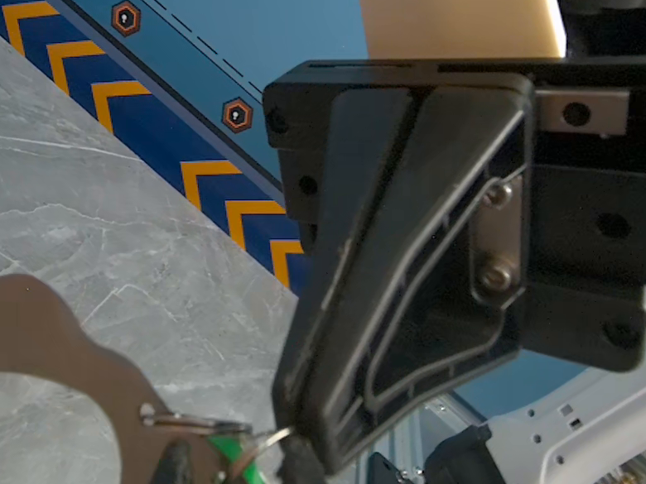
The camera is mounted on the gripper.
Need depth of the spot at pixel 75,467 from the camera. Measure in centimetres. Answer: Approx. 38.6 cm.
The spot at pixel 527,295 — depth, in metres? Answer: Approx. 0.156 m.
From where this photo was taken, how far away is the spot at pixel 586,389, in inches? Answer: Approx. 18.8 in.
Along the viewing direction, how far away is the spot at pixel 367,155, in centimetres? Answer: Approx. 12.8 cm.
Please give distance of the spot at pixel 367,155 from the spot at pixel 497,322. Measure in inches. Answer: Approx. 2.0 in.
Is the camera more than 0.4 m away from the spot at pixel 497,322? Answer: No.
